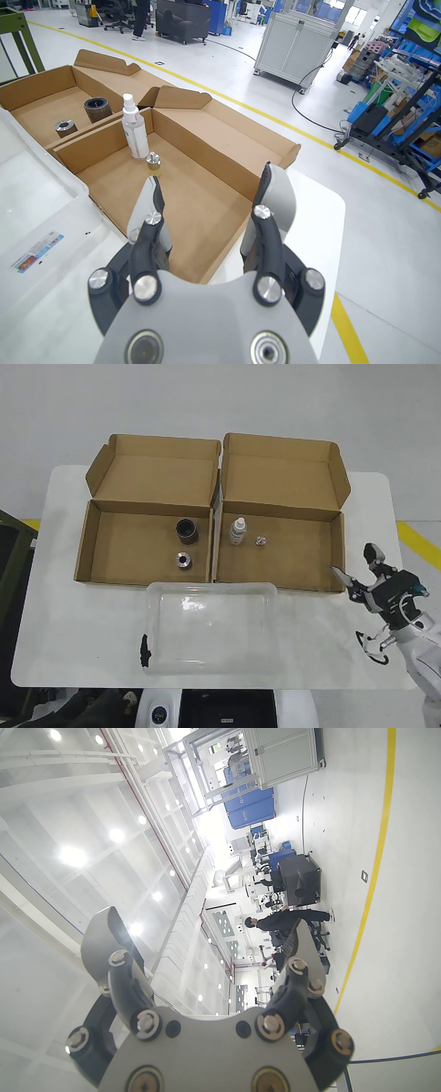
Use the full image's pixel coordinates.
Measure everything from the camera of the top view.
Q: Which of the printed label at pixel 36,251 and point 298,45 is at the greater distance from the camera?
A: point 298,45
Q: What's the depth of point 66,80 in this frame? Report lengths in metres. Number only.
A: 0.48
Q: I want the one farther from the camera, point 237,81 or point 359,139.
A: point 237,81
